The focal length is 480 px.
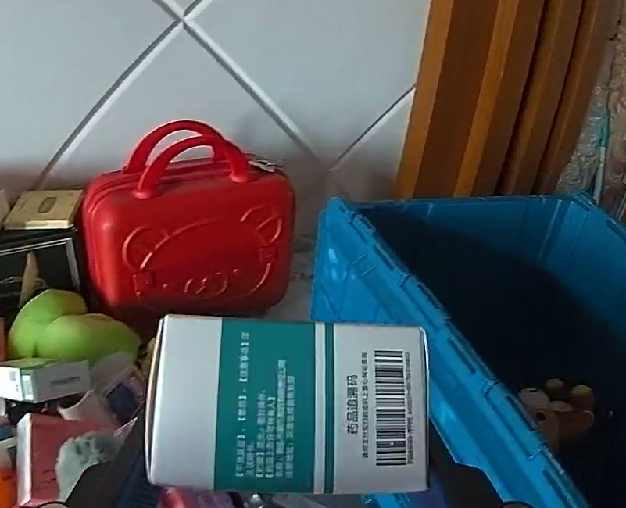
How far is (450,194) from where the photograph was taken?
3.279ft

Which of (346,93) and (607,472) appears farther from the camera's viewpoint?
(346,93)

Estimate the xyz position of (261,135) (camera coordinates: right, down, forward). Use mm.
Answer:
(-90, -214, 845)

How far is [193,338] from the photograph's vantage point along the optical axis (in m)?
0.095

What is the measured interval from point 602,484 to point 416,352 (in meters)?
0.610

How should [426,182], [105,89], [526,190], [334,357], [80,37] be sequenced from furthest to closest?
[526,190] > [426,182] > [105,89] > [80,37] > [334,357]

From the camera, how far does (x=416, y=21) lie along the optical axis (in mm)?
861

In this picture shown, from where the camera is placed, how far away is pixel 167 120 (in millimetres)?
744

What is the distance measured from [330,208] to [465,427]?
265 mm

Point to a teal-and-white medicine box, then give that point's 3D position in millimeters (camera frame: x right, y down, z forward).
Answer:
(289, 405), at (-4, 30, 92)

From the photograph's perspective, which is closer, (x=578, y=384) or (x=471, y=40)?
(x=578, y=384)

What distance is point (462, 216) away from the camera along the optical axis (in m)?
0.557

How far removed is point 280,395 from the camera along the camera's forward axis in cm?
9.3

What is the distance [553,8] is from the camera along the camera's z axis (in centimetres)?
80.8

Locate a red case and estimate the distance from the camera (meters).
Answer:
[195, 255], 0.644 meters

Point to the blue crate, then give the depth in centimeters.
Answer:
[445,317], 34.2 centimeters

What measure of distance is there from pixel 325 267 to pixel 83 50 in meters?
0.489

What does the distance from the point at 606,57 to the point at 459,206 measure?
88.7cm

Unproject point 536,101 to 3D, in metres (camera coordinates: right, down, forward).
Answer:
(0.481, -0.333, 0.920)

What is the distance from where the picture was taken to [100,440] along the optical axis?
36.5 cm
